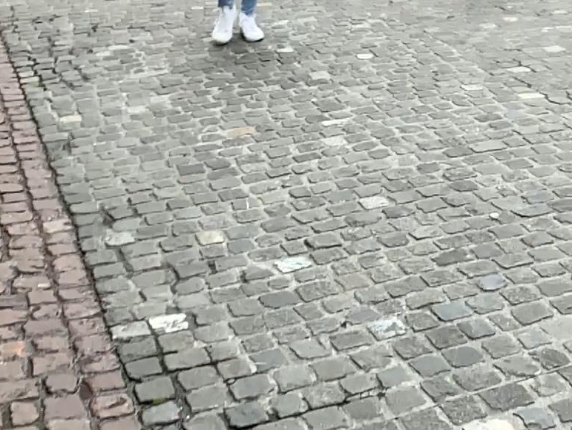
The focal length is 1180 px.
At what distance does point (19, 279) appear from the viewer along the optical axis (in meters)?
3.51

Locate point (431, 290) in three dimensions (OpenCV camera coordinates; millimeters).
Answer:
(397, 206, 3218)

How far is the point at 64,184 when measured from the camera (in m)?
4.24

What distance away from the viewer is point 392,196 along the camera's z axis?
3875 millimetres

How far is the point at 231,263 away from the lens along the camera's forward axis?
3512mm

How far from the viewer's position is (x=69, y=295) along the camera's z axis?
3389mm

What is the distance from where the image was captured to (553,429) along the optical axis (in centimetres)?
255

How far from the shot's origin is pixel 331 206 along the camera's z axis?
3.83 meters

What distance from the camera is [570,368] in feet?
9.11

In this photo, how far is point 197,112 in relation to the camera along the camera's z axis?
4.87 metres

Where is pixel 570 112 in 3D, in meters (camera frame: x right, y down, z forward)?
(1.12, -0.40, 4.59)
